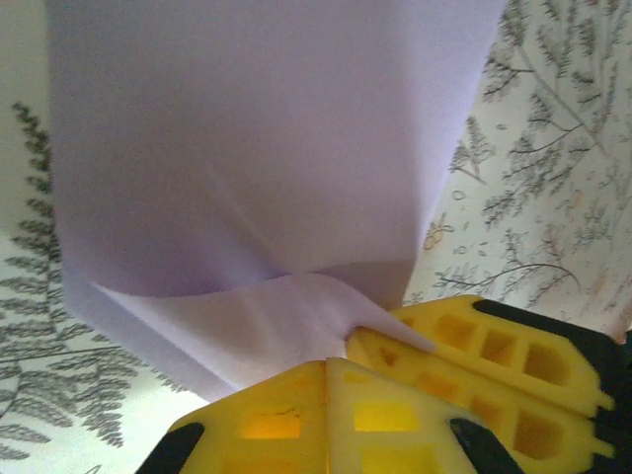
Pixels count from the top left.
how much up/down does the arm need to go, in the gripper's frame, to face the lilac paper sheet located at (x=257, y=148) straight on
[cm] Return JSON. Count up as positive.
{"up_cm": 5.2}
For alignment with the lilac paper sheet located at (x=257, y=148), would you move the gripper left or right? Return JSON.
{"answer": "left"}
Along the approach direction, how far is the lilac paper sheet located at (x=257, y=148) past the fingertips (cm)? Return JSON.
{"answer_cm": 1.7}
